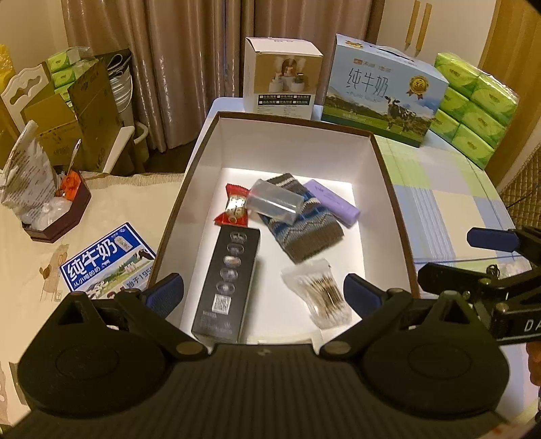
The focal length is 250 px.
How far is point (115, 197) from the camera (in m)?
0.73
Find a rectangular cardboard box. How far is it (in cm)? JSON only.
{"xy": [218, 319], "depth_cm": 21.0}
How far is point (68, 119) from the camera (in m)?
0.64
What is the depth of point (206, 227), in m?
0.36
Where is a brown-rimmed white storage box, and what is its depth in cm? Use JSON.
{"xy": [243, 148], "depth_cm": 40.3}
